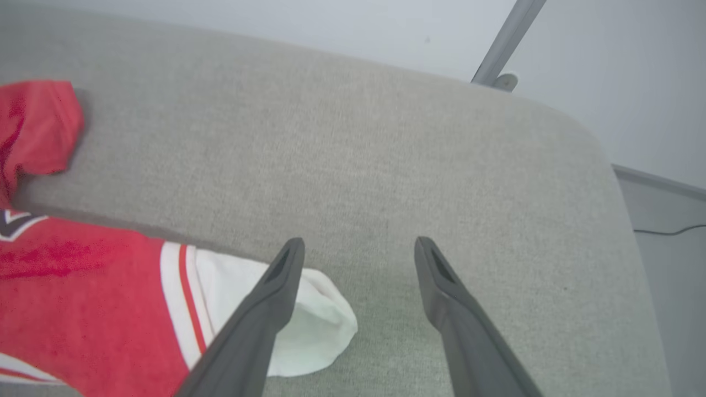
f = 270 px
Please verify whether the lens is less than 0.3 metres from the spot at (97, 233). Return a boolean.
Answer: true
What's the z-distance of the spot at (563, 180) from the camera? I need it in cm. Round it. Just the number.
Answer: 29
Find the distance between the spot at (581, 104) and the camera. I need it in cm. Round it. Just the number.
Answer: 56
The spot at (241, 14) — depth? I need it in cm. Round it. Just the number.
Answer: 44
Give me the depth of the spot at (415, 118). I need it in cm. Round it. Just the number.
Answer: 29
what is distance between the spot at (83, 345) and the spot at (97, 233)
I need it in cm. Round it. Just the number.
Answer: 6
